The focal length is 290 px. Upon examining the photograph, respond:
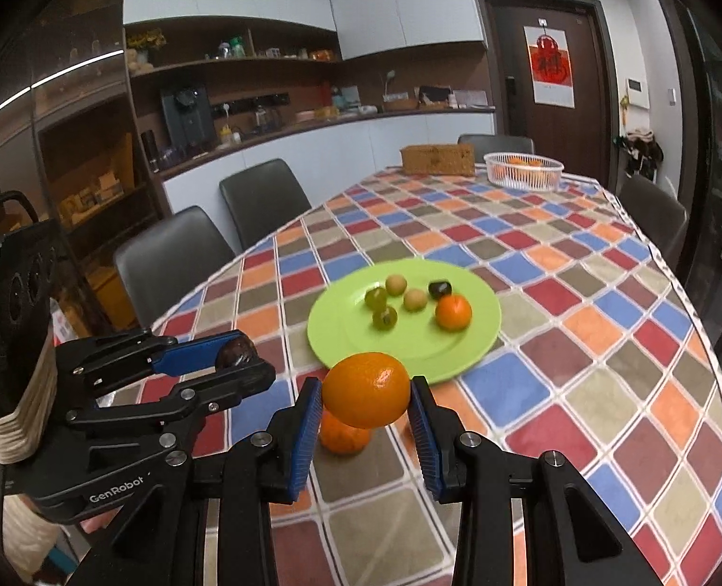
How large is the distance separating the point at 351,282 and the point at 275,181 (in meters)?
0.97

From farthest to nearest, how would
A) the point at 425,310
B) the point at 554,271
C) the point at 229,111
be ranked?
the point at 229,111, the point at 554,271, the point at 425,310

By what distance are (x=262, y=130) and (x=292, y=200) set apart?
0.69 meters

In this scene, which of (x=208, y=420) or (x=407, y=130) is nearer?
(x=208, y=420)

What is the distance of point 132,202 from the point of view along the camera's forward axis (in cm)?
117.9

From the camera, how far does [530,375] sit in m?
0.24

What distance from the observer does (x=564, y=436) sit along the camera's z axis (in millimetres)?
179

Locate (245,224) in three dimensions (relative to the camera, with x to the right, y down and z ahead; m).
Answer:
(-0.449, -0.271, 1.060)

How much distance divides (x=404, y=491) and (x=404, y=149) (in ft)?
3.31

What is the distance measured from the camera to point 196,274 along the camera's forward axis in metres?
0.83

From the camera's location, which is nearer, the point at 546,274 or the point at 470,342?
the point at 470,342

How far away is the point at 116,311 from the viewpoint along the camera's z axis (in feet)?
2.60

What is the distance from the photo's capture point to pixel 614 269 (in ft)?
1.14

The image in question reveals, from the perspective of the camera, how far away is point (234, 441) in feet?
0.77

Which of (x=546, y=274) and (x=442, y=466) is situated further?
(x=546, y=274)

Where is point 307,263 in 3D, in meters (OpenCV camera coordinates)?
(-0.095, -0.053, 0.513)

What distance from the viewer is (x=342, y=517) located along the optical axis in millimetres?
168

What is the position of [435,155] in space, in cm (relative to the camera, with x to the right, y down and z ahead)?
(25.2, -47.0, 89.4)

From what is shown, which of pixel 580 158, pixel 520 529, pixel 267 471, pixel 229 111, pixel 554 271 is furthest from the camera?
pixel 580 158

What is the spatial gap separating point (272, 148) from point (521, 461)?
144.1 cm

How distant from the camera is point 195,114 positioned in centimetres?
111.8

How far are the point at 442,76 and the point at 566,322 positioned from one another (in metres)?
2.17

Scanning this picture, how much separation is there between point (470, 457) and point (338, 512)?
0.16 meters
